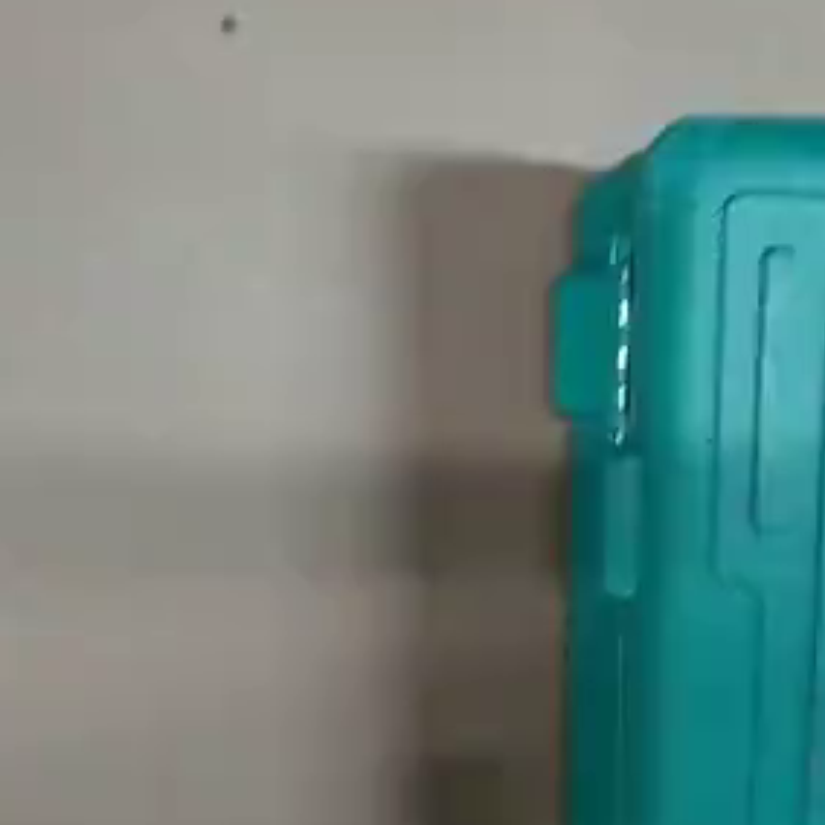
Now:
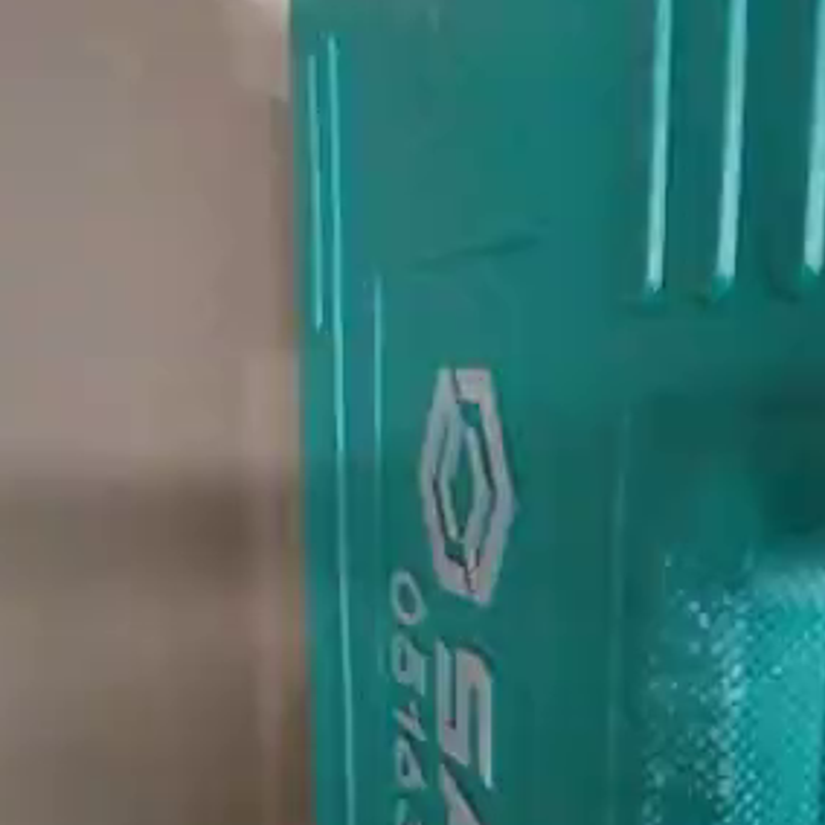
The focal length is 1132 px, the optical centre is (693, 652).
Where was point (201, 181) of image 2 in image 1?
[400, 353]
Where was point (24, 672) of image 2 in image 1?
out of view
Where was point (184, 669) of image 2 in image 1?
out of view
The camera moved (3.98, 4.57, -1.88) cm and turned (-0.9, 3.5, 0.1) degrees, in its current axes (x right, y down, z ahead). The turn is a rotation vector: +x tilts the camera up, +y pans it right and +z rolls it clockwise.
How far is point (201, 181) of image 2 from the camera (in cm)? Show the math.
In image 1: (400, 353)
Lens distortion: small
Corrected for the turn = (400, 353) rotated by (0.9, -3.5, -0.1) degrees = (323, 329)
Shift in y = 329 − 181 = 148 px
Pixels from centre = 329 − 652 = -323 px
Depth = (focal length × move down − pixels from centre × move ahead) ÷ shift = (1132 × 4.57 − (-323) × (-1.88)) ÷ 148 = (5173.24 − 607.24) ÷ 148 = 4566 ÷ 148 = 30.9 cm
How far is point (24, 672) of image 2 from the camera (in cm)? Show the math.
In image 1: out of view, so can't triangulate
Estimated depth ≈ 29.7 cm
